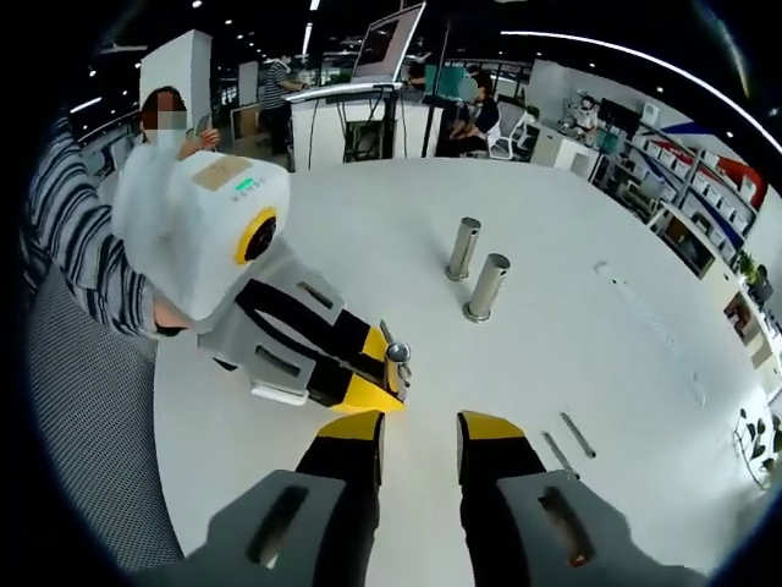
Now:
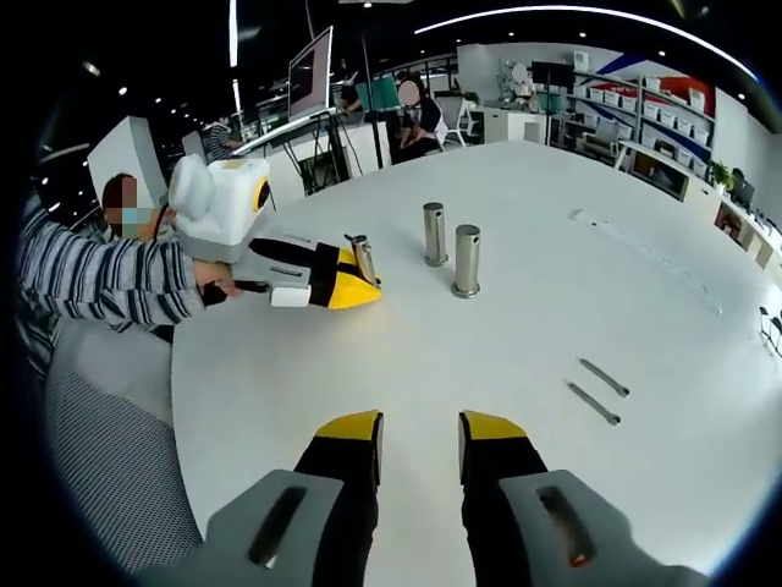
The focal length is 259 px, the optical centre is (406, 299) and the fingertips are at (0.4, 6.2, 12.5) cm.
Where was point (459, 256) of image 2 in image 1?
[482, 282]
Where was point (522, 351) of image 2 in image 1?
[511, 389]
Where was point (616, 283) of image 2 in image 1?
[616, 348]
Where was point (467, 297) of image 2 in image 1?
[476, 322]
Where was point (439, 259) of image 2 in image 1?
[459, 274]
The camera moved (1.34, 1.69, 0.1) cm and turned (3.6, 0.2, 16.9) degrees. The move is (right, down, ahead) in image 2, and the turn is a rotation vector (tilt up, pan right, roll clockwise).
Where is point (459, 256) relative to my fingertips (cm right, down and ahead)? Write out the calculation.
Same point in image 1: (482, 282)
Lens distortion: small
With the camera's turn undone = (482, 282) rotated by (-3.6, -0.2, -16.9) degrees = (475, 277)
Shift in y = 277 - 256 = 21 px
Pixels from centre = 277 - 299 = -22 px
Depth = (focal length * move down - pixels from centre * move ahead) / shift = (259 * 1.69 - (-22) * 0.1) / 21 = (437.71 - (-2.2)) / 21 = 439.91 / 21 = 20.9 cm
Right of the camera ≈ 4.4 cm
Down from the camera ≈ -3.6 cm
Offset = (right, down, depth) - fingertips = (4.4, -3.6, 20.9) - (0.4, 6.2, 12.5) = (4.0, -9.8, 8.4) cm
Between the fingers? no
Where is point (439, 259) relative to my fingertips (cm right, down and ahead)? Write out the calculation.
Same point in image 1: (459, 274)
Lens distortion: small
With the camera's turn undone = (459, 274) rotated by (-3.6, -0.2, -16.9) degrees = (451, 276)
Shift in y = 276 - 259 = 17 px
Pixels from centre = 276 - 299 = -23 px
Depth = (focal length * move down - pixels from centre * move ahead) / shift = (259 * 1.69 - (-23) * 0.1) / 17 = (437.71 - (-2.3)) / 17 = 440.01 / 17 = 25.9 cm
Right of the camera = (x - centre x) * depth / focal length = (439 - 406) * 25.9 / 259 = 3.3 cm
Down from the camera = (y - centre y) * depth / focal length = (259 - 299) * 25.9 / 259 = -4.0 cm
Offset = (right, down, depth) - fingertips = (3.3, -4.0, 25.9) - (0.4, 6.2, 12.5) = (2.9, -10.2, 13.4) cm
Between the fingers? no
